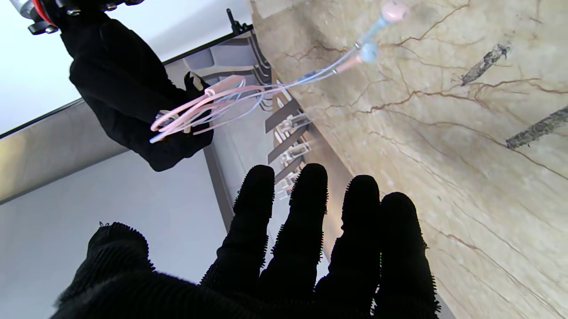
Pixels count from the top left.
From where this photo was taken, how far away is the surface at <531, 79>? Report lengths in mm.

Close to 142 mm.

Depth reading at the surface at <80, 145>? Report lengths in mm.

797 mm, roughly.

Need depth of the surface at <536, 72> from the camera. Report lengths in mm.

The camera is 138 mm from the surface at <536, 72>.

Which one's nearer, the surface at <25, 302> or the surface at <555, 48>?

The surface at <555, 48> is nearer the lens.

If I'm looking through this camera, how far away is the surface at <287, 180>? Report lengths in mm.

I'd say 587 mm.

